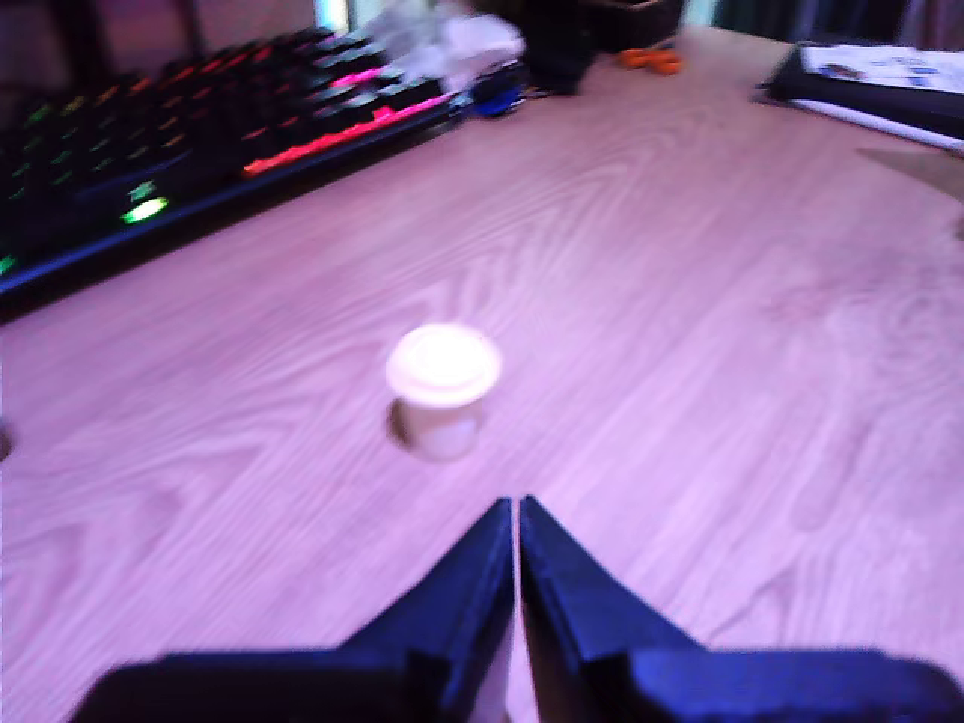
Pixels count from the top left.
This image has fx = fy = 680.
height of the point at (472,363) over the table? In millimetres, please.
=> 40 mm.
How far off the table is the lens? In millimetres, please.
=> 188 mm.
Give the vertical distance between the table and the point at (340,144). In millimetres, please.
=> 22 mm.
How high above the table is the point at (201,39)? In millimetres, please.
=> 32 mm.
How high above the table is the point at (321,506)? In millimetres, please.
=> 0 mm.
